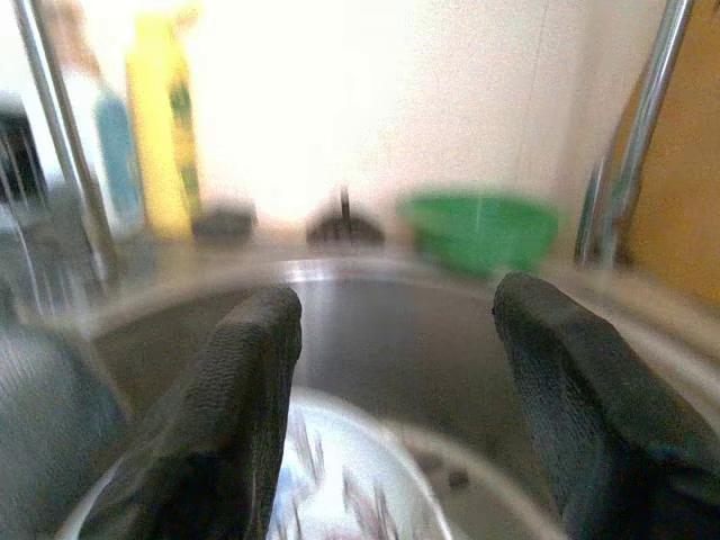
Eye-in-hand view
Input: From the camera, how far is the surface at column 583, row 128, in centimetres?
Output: 46.0 cm
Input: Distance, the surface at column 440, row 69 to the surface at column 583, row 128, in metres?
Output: 0.160 m
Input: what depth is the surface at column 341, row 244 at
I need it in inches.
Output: 17.4 in
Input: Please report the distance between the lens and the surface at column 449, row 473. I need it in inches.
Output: 15.1 in
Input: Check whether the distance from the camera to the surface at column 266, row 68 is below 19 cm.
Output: no
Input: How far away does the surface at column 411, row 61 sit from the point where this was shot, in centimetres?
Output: 43.1 cm
